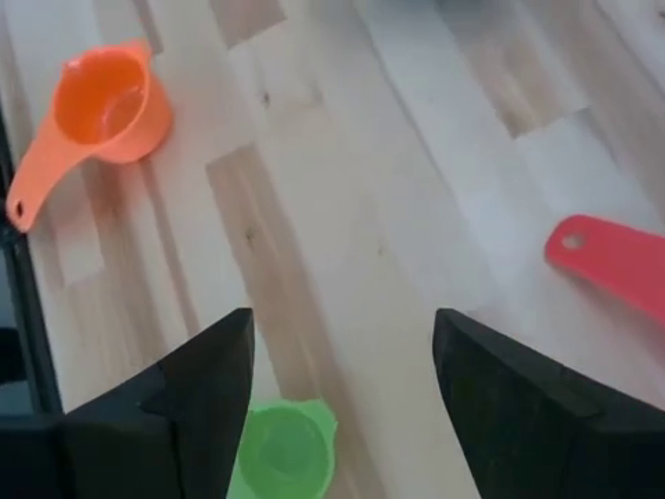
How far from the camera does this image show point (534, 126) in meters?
0.263

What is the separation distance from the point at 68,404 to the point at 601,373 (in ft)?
1.014

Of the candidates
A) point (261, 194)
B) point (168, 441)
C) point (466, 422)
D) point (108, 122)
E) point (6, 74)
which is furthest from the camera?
point (6, 74)

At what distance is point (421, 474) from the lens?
235 mm

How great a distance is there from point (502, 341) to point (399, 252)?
0.173m

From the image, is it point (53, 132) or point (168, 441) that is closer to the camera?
point (168, 441)

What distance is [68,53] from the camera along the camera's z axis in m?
0.337

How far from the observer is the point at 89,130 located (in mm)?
292

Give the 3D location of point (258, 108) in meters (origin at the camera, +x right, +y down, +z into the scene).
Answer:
(-0.050, -0.093, 0.296)

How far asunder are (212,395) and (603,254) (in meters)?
0.223

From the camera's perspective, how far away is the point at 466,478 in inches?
9.09

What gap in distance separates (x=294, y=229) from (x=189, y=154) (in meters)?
0.093

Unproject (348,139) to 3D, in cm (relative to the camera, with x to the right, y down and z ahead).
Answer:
(0.9, -6.8, 28.0)

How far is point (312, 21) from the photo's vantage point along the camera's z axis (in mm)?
304

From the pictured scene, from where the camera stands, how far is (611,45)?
0.265 m

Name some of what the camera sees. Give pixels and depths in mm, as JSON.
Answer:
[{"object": "green cup", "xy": [286, 451], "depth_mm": 226}]

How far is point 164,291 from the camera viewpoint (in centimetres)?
28.0

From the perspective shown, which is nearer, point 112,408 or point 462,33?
point 112,408
